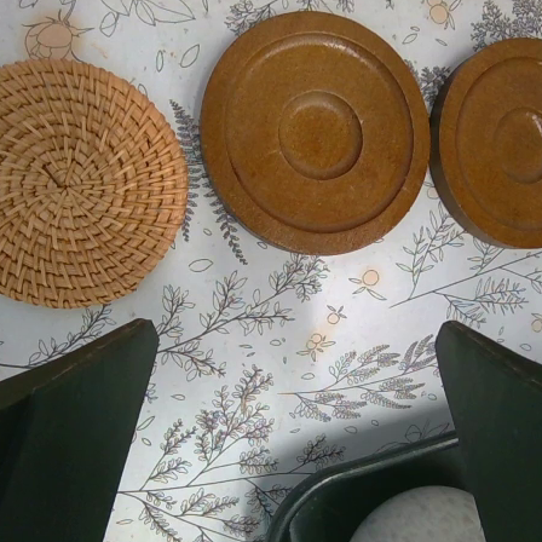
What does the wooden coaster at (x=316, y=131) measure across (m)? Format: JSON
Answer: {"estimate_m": 0.107}
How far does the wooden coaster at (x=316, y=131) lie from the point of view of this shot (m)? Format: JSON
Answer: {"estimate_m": 0.218}
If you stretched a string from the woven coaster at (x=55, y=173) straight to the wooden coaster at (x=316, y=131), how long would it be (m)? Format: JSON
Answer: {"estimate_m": 0.113}
